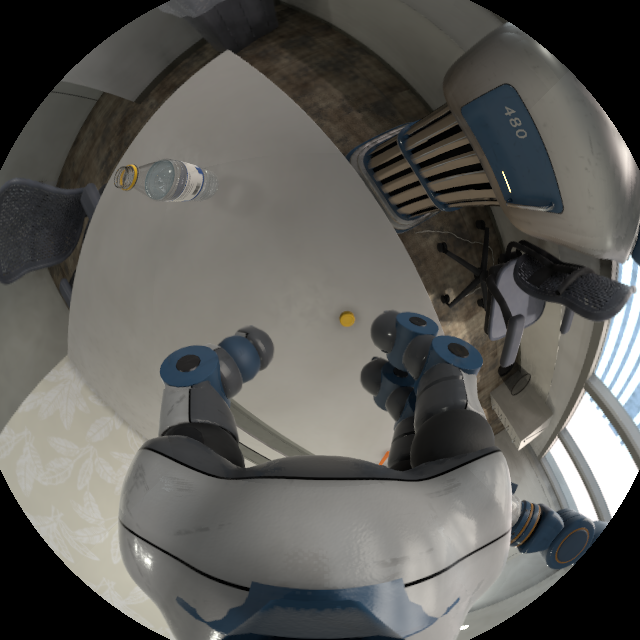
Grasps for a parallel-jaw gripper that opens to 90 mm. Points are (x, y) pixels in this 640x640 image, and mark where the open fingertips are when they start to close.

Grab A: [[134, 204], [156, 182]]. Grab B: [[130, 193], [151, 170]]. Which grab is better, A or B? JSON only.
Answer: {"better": "B", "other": "slips"}

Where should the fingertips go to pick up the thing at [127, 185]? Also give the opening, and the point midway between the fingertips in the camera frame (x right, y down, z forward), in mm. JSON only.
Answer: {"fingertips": [[134, 198], [144, 157]], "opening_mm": 53, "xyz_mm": [-216, -169, 146]}

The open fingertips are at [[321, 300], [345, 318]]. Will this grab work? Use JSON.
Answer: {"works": false, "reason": "finger_hits_object"}

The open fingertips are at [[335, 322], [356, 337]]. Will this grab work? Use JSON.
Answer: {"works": false, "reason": "slips"}

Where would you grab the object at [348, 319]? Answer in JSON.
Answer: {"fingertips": [[334, 320], [359, 314]]}

